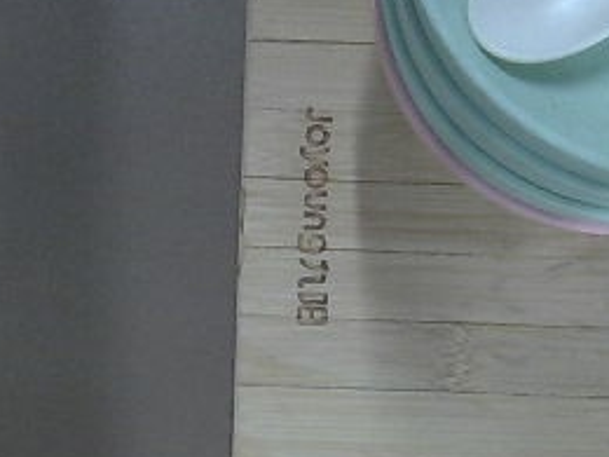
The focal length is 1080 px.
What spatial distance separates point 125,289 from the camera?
35.9 cm

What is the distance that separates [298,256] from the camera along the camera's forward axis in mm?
357

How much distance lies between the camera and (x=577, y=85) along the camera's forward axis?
309 millimetres

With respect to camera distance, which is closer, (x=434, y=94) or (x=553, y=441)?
(x=434, y=94)

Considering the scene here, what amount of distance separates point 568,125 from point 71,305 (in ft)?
0.551

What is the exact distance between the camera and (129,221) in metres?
0.362

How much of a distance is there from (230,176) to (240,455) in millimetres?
93

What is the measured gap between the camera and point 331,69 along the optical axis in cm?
36.5

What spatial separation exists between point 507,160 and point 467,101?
0.019 meters

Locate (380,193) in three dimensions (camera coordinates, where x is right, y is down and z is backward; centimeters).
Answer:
(2.5, -1.1, -36.0)

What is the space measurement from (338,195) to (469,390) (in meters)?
0.077

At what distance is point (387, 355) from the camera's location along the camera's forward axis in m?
0.354

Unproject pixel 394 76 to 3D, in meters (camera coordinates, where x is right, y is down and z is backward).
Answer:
(0.024, -0.041, -0.303)

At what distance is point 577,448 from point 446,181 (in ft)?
0.319

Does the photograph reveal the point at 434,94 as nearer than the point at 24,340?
Yes

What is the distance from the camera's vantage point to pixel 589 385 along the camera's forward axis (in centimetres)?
35.8

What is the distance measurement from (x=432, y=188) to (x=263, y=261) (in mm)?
60

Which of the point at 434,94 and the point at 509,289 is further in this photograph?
the point at 509,289

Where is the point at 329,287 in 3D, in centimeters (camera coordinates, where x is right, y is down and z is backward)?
(0.8, 1.9, -35.6)

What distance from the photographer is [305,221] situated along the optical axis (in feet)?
1.175

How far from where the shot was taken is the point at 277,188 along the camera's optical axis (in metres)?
0.359
